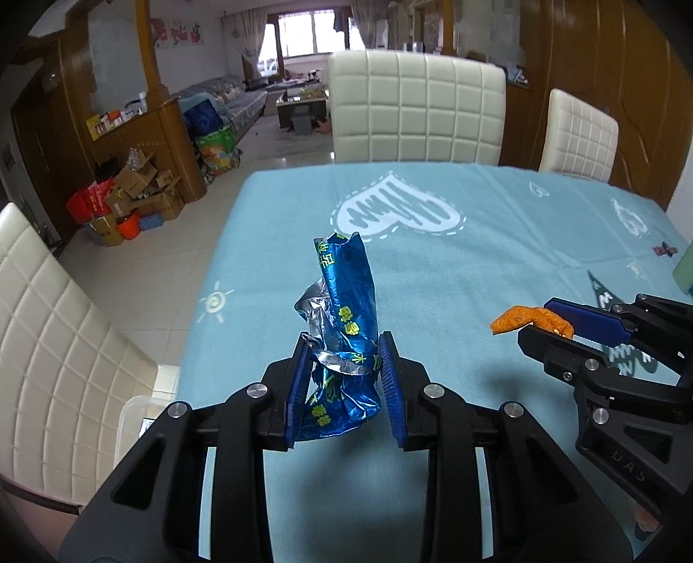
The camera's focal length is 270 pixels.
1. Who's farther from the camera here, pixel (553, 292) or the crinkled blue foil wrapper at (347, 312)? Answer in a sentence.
Pixel (553, 292) is deeper.
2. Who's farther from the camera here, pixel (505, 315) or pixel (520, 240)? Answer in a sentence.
Pixel (520, 240) is deeper.
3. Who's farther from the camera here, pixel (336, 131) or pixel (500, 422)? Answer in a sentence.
Pixel (336, 131) is deeper.
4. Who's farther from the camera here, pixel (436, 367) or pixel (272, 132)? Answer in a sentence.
Pixel (272, 132) is deeper.
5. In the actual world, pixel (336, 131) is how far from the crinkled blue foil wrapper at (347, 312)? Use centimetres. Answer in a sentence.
I'd say 48.7 centimetres.
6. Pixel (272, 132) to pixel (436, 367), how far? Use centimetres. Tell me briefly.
Roughly 341.6 centimetres in a straight line.
